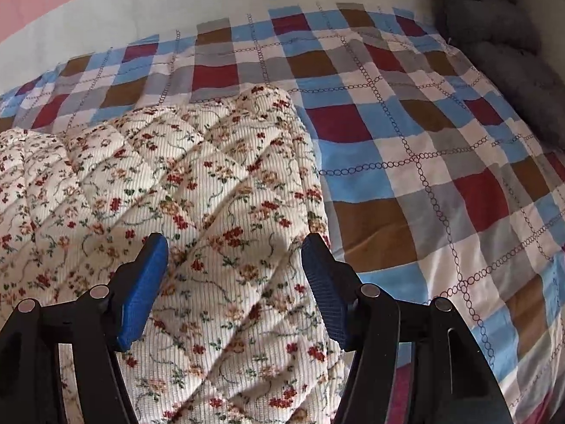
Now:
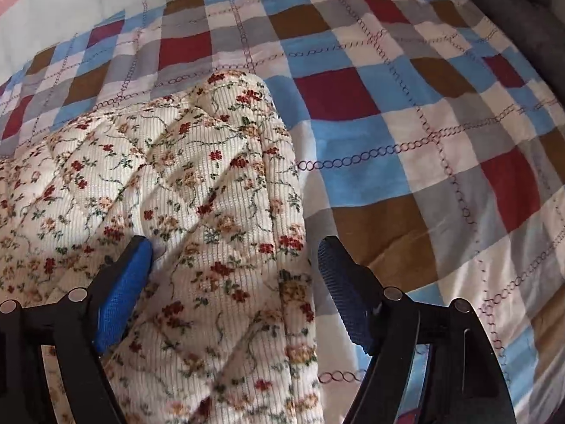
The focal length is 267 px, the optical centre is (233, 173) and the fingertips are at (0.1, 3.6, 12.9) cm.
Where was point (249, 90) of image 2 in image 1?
[281, 100]
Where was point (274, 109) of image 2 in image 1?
[298, 120]
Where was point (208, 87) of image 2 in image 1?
[251, 95]
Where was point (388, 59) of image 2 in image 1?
[382, 99]
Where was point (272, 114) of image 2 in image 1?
[297, 118]
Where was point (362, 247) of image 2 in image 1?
[356, 231]
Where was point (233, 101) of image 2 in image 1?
[270, 106]
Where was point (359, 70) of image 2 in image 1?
[357, 106]
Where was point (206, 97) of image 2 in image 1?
[249, 101]
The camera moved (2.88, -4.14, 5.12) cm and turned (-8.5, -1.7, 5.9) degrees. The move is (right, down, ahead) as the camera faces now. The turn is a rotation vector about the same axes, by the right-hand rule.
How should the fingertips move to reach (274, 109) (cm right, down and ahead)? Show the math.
Match in image 1: (298, 120)
Lens distortion: small
Without the rotation = (298, 120) rotated by (8.5, 1.7, -5.9) degrees = (301, 69)
Parallax in y = 69 - 109 = -40 px
Pixels from centre = 69 - 173 = -104 px
Depth = (focal length · move down - pixels from centre · move ahead) / parallax = (267 · (-4.14) - (-104) · 5.12) / (-40) = (-1105.38 - (-532.48)) / (-40) = -572.9 / (-40) = 14.3 cm
Right of the camera = (x - centre x) · depth / focal length = (274 - 233) · 14.3 / 267 = 2.2 cm
Down from the camera = (y - centre y) · depth / focal length = (109 - 173) · 14.3 / 267 = -3.4 cm
From the fingertips = (right, down, depth) - fingertips = (2.2, -3.4, 14.3) - (0.1, 3.6, 12.9) = (2.1, -7.0, 1.4) cm
Would the fingertips close on that exact spot? no
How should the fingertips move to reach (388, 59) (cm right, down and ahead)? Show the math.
Match in image 1: (382, 99)
Lens distortion: too large to triangulate
Depth by eye ≈ 24.2 cm
Right of the camera ≈ 17.5 cm
Down from the camera ≈ -12.7 cm
From the fingertips = (right, down, depth) - fingertips = (17.5, -12.7, 24.2) - (0.1, 3.6, 12.9) = (17.4, -16.3, 11.3) cm
Would the fingertips close on that exact spot? no
